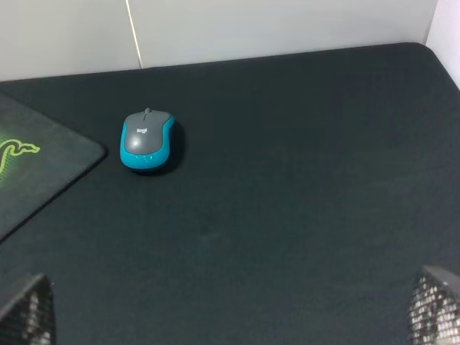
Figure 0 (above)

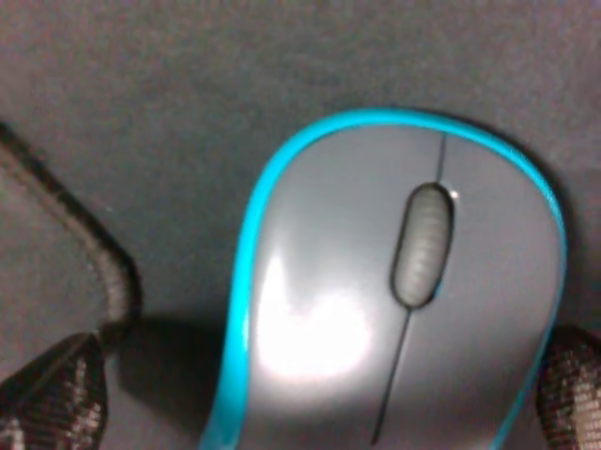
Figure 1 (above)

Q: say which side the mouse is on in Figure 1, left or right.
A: right
